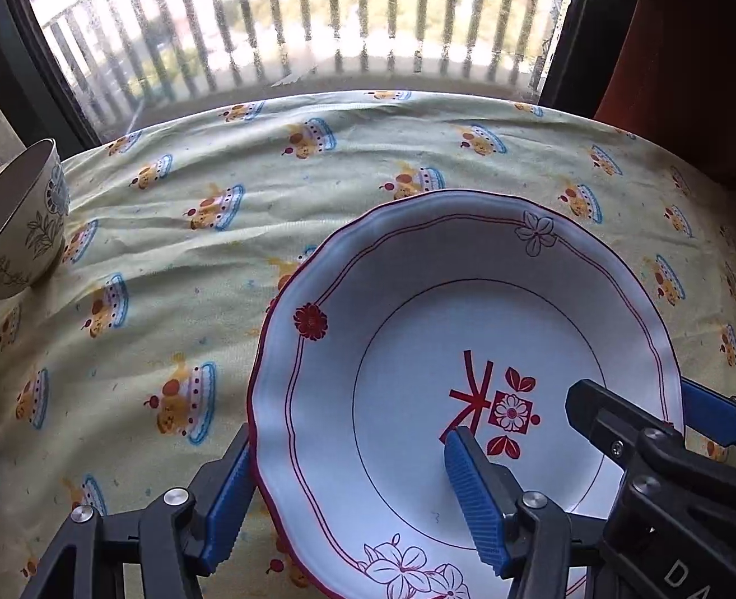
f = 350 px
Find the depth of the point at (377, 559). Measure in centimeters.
Approximately 8.3 centimeters.

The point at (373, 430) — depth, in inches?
It's 4.7 inches away.

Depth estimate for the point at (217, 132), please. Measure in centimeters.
About 22.5 centimeters from the camera.

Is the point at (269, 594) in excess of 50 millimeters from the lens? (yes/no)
Yes

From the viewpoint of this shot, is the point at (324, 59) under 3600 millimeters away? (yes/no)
Yes

